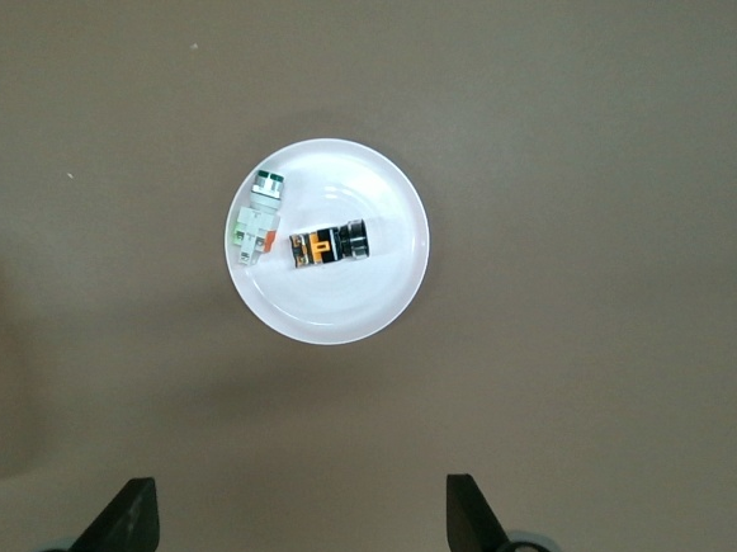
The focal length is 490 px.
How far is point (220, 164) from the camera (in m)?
0.452
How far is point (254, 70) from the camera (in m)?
0.434
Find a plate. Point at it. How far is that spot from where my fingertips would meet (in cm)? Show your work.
Where the fingertips would meet: at (301, 485), depth ~ 16.4 cm
Plate: at (338, 180), depth ~ 44.4 cm
Forward = object depth - fingertip depth = 44.4 - 16.4 = 28.0 cm
Right of the fingertips ~ 1.4 cm
Down from the fingertips ~ -17.3 cm
Total distance = sqrt(forward**2 + right**2 + down**2) = sqrt(28.0**2 + 1.4**2 + (-17.3)**2) = 32.9 cm
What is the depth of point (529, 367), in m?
0.468
